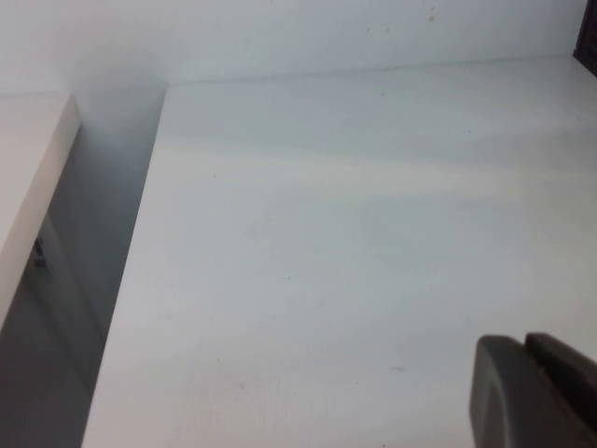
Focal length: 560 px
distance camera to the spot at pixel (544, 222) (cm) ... 38.6
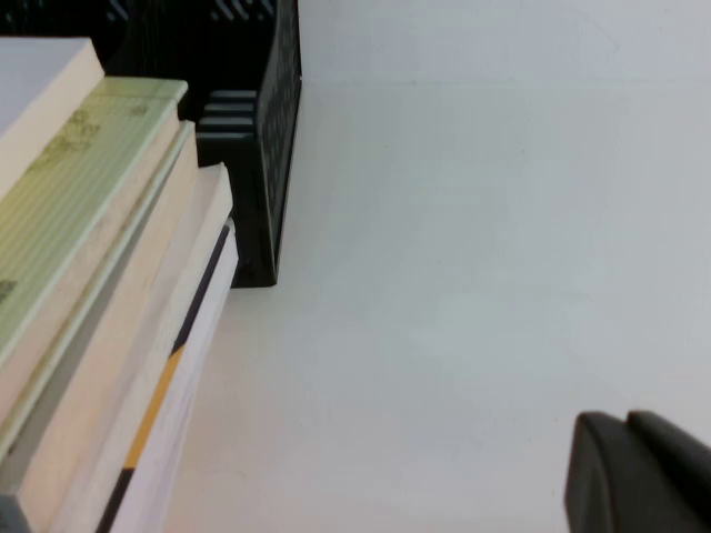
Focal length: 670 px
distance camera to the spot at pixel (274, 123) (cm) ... 38.0
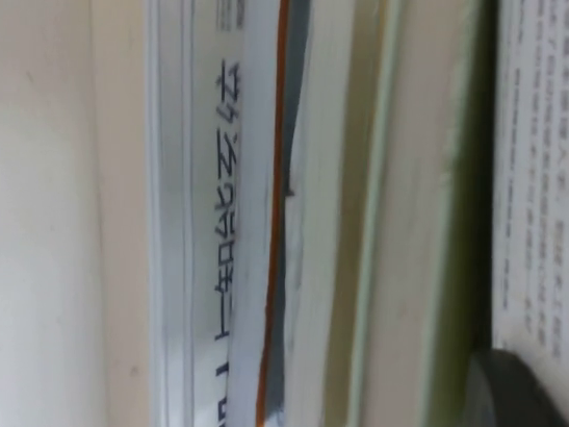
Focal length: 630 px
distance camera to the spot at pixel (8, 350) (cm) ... 21.2
